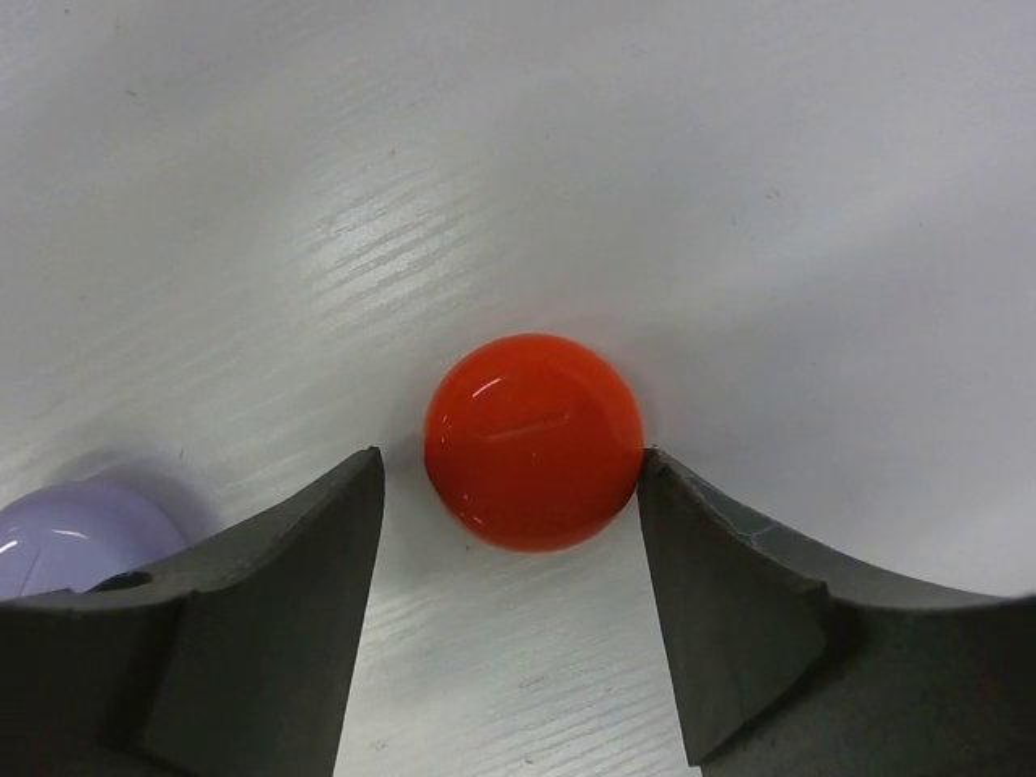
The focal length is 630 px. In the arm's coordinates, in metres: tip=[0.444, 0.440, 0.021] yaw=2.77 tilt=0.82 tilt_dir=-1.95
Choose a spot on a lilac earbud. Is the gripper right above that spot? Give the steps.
Lilac earbud: at (70, 534)
Spot straight below the gripper: (510, 461)
Error right in the picture ≈ -0.098 m
Error up in the picture ≈ -0.015 m
Picture right, in the arm's axes = (cos(yaw), sin(yaw)) = (cos(2.77), sin(2.77)) = (-0.932, 0.363)
Picture up, in the arm's axes = (-sin(yaw), cos(yaw)) = (-0.363, -0.932)
Move = error right × picture right + error up × picture up = -0.098 × (-0.932, 0.363) + (-0.015) × (-0.363, -0.932) = (0.097, -0.022) m
New position = tip + move = (0.444, 0.440) + (0.097, -0.022) = (0.541, 0.418) m
Distance to move = √(0.097² + (-0.022)²) = 0.099 m
Lined up (within 0.02 m)? 0.099 ≥ 0.02, so no
